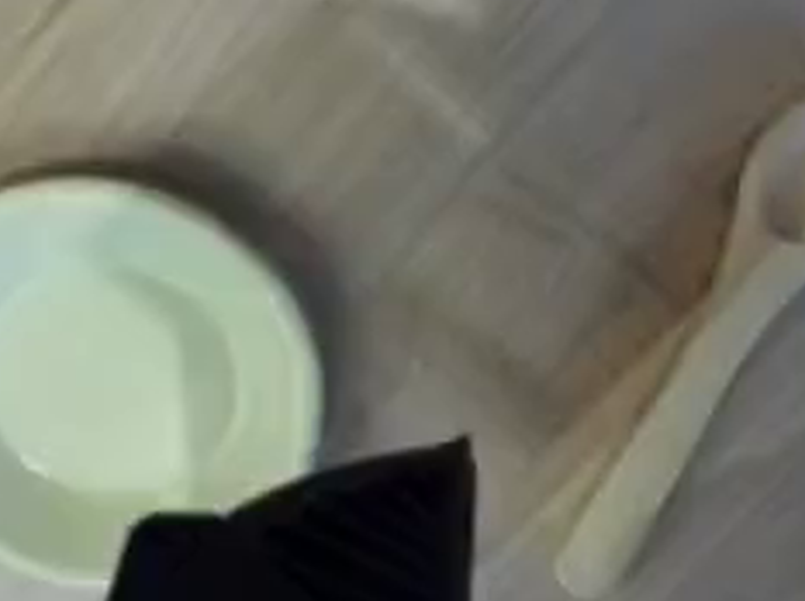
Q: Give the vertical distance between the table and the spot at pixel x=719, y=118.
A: 0 mm
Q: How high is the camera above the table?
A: 226 mm
